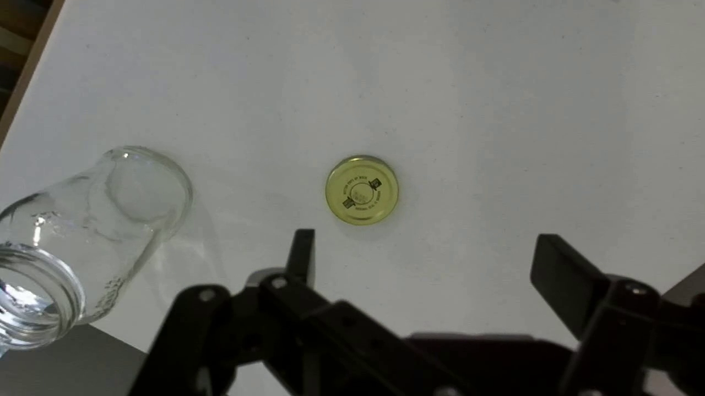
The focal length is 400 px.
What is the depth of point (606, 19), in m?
0.31
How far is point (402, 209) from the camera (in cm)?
37.6
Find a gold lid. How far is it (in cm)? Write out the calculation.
Location: (361, 186)
Edges: (325, 190), (398, 190)
Span in pixels = 398 − 325 = 73 px
True span ≈ 6.4 cm
Distance from the camera = focal length × true span / span in pixels = 400 × 6.4 / 73 = 35.1 cm
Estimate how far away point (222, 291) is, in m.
0.11
